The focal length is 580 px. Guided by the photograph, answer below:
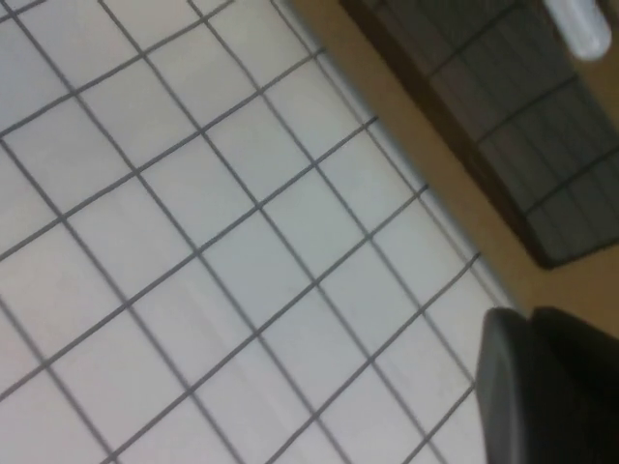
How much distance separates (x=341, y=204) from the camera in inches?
12.64

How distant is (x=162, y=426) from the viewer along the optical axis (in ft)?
0.869

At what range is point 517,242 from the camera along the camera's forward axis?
30.5cm

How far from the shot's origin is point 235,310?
28.8 centimetres

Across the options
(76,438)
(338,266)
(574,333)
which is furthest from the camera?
(338,266)

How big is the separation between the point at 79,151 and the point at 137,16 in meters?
0.083

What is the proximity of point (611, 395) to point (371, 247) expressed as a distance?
0.852 feet

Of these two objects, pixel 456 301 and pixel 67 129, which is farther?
pixel 456 301

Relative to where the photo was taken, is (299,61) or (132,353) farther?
(299,61)

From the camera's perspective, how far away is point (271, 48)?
332 millimetres

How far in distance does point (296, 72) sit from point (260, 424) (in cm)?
19.2

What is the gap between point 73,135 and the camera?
11.32 inches

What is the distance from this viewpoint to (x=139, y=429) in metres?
0.262

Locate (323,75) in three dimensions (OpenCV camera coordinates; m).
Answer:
(0.013, -0.094, 0.337)

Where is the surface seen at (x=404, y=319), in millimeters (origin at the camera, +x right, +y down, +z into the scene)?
(56, 44, 315)

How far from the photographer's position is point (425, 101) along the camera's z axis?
302 millimetres

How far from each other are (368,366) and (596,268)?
4.67 inches

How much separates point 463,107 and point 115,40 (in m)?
0.181

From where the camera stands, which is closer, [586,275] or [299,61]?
[586,275]

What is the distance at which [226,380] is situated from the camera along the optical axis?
279 millimetres

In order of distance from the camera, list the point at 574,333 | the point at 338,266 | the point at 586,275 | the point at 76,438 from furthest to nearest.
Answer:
the point at 338,266, the point at 586,275, the point at 76,438, the point at 574,333

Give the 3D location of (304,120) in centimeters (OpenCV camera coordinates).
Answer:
(0.1, -6.6, 32.7)

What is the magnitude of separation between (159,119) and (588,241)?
217 mm
